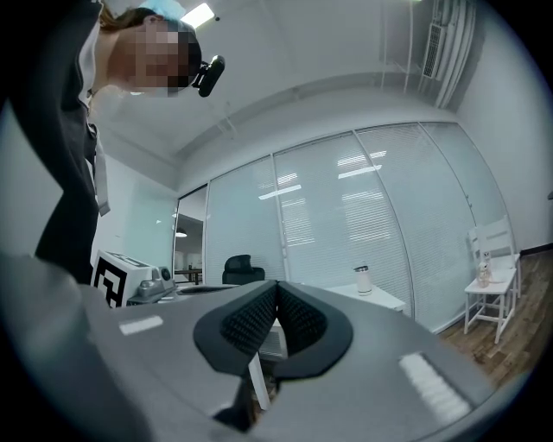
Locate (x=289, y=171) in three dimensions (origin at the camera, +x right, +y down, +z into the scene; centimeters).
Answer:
(14.0, -54.9, 151.7)

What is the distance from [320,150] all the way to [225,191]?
4.576 ft

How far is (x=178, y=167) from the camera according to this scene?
244.2 cm

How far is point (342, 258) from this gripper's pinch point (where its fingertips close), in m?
1.173

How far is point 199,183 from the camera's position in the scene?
2.086 m

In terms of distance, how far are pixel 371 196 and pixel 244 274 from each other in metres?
1.464

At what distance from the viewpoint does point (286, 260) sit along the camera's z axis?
3.976 feet

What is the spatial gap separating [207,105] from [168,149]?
1343 mm

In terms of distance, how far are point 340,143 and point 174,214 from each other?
3.000m

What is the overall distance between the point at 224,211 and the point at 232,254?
1.928 ft

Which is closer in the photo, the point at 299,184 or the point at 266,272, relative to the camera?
the point at 266,272

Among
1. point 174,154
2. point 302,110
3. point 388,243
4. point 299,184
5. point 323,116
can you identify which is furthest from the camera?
point 174,154

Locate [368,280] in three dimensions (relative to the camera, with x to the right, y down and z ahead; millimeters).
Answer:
(526, 377, 621)

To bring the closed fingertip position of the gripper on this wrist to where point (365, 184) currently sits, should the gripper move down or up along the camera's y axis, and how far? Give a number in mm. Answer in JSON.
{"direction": "up", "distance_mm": 385}

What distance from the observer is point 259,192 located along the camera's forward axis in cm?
156.2

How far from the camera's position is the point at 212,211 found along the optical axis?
175.5 cm

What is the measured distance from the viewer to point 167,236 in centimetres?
187.5

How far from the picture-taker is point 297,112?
1807 millimetres

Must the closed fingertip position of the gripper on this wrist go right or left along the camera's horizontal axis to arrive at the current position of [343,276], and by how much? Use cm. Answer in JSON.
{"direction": "right", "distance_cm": 58.4}

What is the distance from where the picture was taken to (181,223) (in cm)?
218.6

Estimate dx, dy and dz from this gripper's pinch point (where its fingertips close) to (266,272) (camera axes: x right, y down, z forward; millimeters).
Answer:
(-113, 515, 1146)

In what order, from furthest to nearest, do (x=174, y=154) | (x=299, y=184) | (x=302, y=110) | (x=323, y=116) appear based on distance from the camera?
1. (x=174, y=154)
2. (x=302, y=110)
3. (x=323, y=116)
4. (x=299, y=184)

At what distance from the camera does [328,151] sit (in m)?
1.423

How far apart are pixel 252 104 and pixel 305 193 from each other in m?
2.096

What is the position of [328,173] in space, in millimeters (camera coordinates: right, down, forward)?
(560, -484, 1346)

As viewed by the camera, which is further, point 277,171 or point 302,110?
point 302,110
